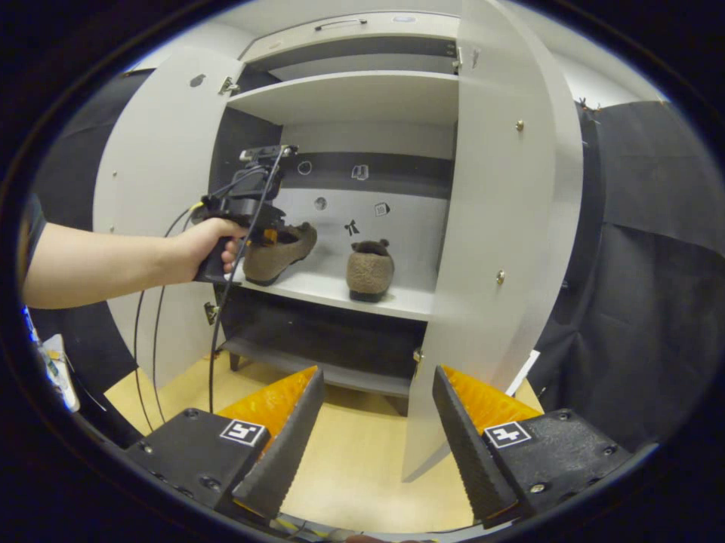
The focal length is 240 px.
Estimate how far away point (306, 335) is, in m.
0.581
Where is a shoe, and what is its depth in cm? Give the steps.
Position in the image: (368, 261)
Endpoints: (347, 270), (393, 270)
Apparent size = 393 - 347 = 46 px
Actual size ≈ 7.8 cm
Depth = focal length · actual size / apparent size = 240 · 7.8 / 46 = 40.7 cm
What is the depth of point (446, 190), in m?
0.550
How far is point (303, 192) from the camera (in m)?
0.636
